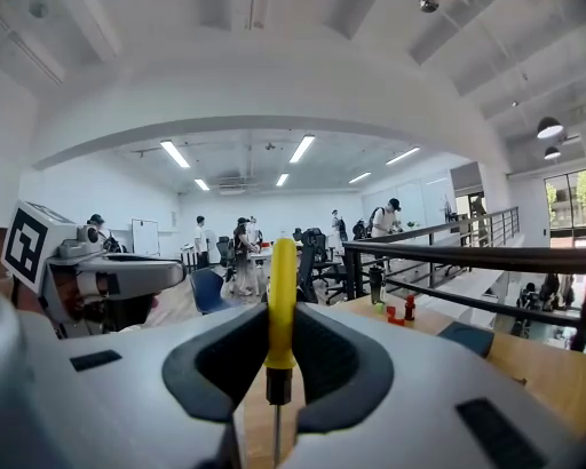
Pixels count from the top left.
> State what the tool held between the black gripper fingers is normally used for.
It looks like a screwdriver, which is normally used for turning screws.
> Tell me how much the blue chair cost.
Can't tell its price from the photo.
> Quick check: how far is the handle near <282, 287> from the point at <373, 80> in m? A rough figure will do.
2.6 meters
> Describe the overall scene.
A gripper holds a yellow-handled tool above a wooden surface in a bright, white-walled room. Several people are standing in the background among chairs and tables under long ceiling lights. A dark railing runs along the right side, with a lower area visible beyond it.
